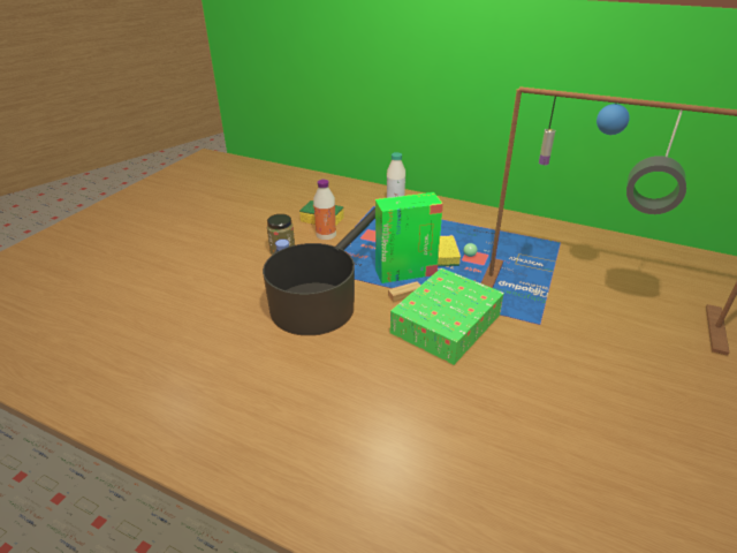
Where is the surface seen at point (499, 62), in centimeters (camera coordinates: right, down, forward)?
(37.9, -61.9, 153.5)

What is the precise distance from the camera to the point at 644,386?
1018 mm

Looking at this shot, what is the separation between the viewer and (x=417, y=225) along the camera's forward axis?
1.226 metres

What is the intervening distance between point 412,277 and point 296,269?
0.285m

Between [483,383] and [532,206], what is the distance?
0.873 meters

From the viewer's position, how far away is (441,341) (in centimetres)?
105.4

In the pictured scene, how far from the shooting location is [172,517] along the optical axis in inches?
69.90

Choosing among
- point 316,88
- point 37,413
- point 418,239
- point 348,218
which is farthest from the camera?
point 316,88

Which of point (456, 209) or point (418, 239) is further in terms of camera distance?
point (456, 209)

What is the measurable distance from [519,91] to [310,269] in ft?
1.980

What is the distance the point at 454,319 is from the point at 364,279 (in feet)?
1.002

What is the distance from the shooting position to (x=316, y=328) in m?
1.133

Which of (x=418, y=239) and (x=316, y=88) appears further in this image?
(x=316, y=88)

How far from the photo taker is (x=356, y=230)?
1.261 meters

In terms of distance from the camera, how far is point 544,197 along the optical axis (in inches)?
66.39

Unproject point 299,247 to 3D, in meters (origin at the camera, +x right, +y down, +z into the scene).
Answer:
(-0.160, -0.068, 1.236)

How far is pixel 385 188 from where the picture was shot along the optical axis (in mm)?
1739

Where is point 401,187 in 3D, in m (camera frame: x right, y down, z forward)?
(0.098, -0.266, 1.581)

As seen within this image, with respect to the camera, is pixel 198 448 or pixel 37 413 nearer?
pixel 198 448

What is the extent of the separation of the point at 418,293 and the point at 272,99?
1.145 m

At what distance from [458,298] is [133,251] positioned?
2.901ft

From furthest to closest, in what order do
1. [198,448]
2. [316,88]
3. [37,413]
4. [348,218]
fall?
[316,88] → [348,218] → [37,413] → [198,448]

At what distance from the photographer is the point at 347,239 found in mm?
1242
